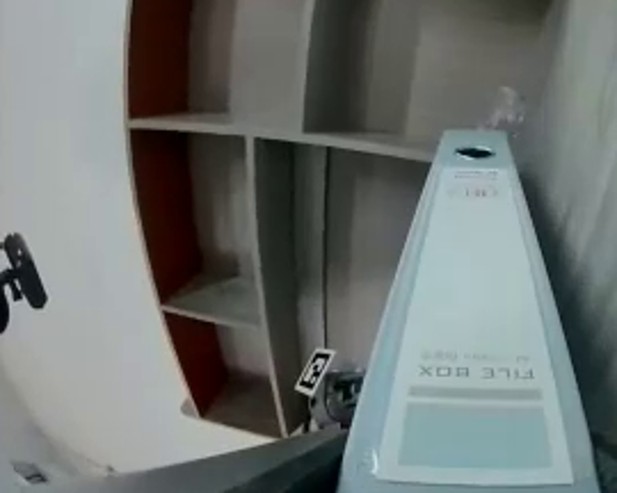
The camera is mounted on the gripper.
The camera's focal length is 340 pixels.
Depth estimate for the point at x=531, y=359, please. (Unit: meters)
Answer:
Roughly 0.080 m.
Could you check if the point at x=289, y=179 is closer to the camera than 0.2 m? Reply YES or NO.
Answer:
NO
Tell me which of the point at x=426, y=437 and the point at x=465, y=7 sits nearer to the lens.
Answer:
The point at x=426, y=437, I think.
